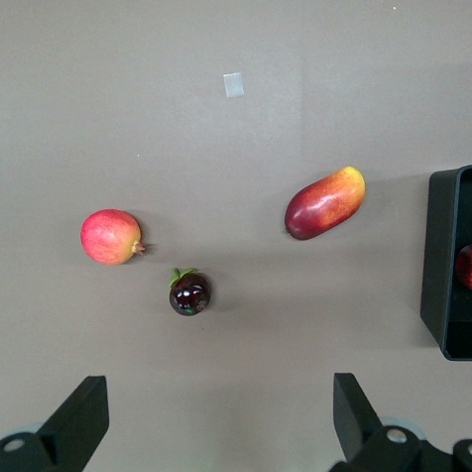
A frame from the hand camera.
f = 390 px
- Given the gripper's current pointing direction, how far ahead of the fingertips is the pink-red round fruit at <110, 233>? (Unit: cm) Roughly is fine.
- 34 cm
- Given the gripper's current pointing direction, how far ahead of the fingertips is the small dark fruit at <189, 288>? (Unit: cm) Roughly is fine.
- 36 cm
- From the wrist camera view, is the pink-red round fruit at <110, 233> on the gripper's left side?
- yes
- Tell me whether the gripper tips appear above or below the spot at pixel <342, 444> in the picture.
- above
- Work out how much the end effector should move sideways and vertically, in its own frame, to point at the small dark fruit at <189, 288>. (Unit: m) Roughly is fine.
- left 0.07 m, down 0.04 m
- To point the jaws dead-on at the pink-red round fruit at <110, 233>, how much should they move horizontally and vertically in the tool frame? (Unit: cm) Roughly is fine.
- left 17 cm, up 4 cm
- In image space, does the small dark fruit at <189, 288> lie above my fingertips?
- yes
